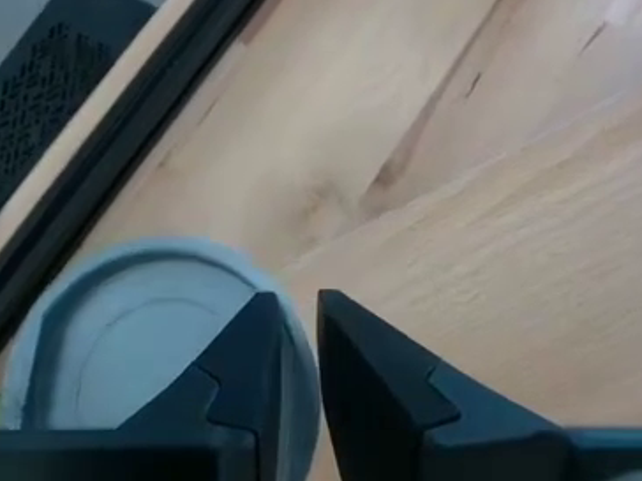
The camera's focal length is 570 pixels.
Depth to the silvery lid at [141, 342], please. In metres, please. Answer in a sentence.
Along the camera's viewing axis, the silvery lid at [141, 342] is 0.116 metres out.
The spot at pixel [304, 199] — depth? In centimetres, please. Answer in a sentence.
From the viewpoint of this photo, the spot at pixel [304, 199] is 25.8 centimetres away.
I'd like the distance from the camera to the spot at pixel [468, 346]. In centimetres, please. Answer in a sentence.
The camera sees the spot at pixel [468, 346] at a depth of 19.6 centimetres.
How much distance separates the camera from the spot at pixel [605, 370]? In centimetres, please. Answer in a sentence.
Seen from the camera, the spot at pixel [605, 370] lies at a depth of 19.3 centimetres.
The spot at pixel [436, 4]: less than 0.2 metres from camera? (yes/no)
No
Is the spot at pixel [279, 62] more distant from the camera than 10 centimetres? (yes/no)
Yes
